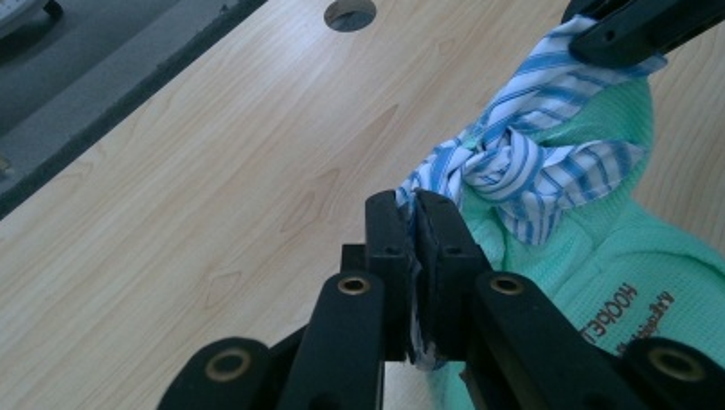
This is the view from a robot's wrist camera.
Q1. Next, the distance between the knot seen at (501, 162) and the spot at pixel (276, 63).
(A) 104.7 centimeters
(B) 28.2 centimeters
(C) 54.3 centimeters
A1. B

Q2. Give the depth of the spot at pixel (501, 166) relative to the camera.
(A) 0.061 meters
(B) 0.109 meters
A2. B

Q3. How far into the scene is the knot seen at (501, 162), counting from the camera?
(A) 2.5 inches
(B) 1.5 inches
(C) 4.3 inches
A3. C

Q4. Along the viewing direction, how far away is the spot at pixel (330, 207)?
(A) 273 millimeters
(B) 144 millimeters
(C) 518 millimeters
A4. A

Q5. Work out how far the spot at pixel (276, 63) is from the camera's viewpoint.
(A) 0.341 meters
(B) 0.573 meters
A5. A

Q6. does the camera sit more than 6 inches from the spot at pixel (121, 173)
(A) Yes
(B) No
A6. A

